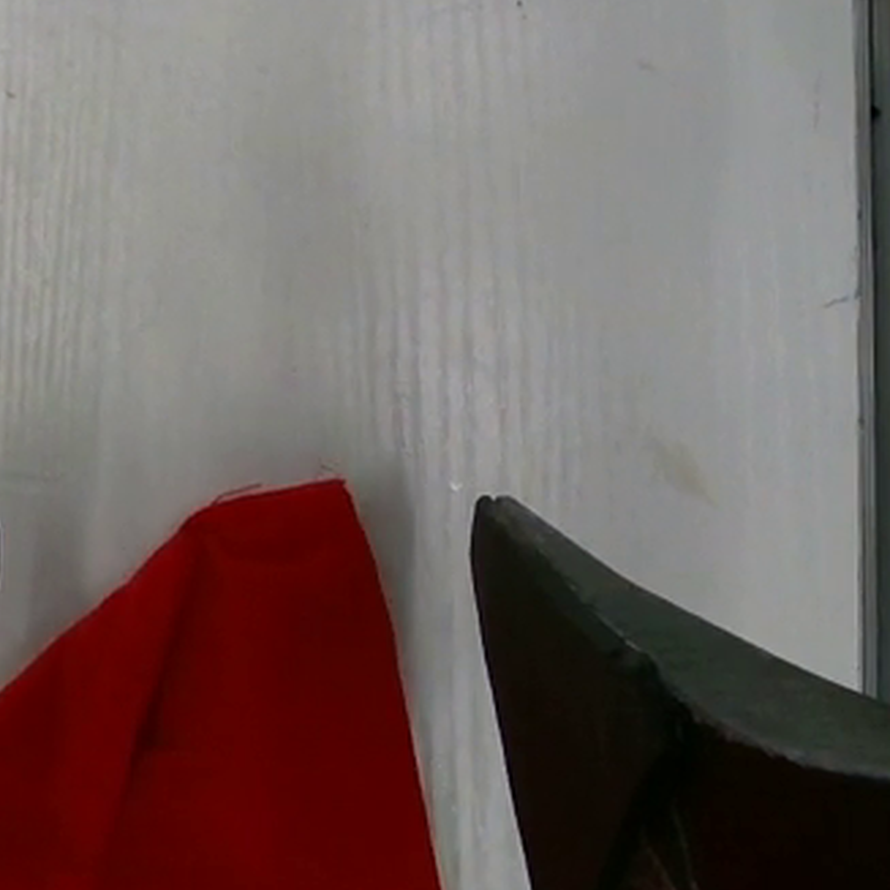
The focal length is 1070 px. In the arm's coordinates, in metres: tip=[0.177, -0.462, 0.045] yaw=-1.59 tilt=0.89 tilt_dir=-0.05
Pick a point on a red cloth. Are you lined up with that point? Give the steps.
Red cloth: pixel (189, 796)
Spot straight below the gripper: (237, 494)
Error right in the picture ≈ -0.008 m
Error up in the picture ≈ -0.049 m
Picture right, in the arm's axes = (cos(yaw), sin(yaw)) = (cos(-1.59), sin(-1.59)) = (-0.019, -1.000)
Picture up, in the arm's axes = (-sin(yaw), cos(yaw)) = (1.000, -0.019)
Move = error right * picture right + error up * picture up = -0.008 * (-0.019, -1.000) + (-0.049) * (1.000, -0.019) = (-0.049, 0.009) m
Target = tip + move = (0.177, -0.462) + (-0.049, 0.009) = (0.128, -0.453) m
Length of the move = sqrt((-0.049)^2 + 0.009^2) = 0.050 m
Lined up (within 0.02 m)? 0.050 >= 0.02, so no
